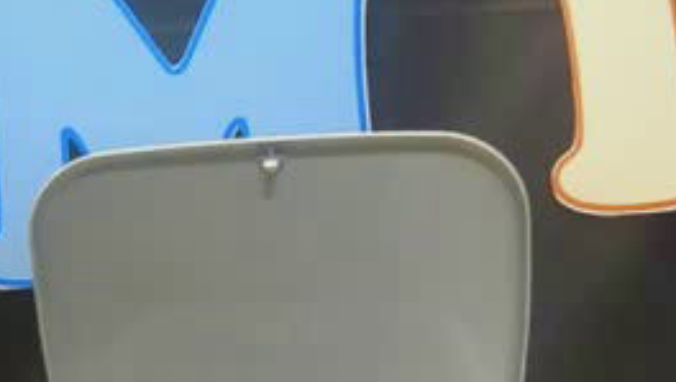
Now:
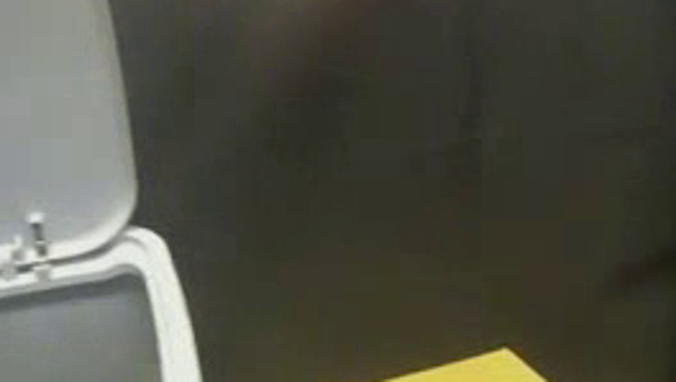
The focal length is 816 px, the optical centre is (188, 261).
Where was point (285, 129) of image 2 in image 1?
[582, 370]
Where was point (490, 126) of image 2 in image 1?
out of view
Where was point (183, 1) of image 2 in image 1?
hidden
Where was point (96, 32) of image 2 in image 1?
[501, 317]
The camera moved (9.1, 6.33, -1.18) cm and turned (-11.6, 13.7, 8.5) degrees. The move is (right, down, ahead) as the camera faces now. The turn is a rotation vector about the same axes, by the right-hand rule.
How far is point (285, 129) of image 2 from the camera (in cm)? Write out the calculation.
Same point in image 1: (582, 370)
Lens distortion: too large to triangulate
Depth by eye ≈ 70.8 cm
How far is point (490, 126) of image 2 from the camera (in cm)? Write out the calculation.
Same point in image 1: out of view, so can't triangulate
Depth by eye ≈ 74.8 cm
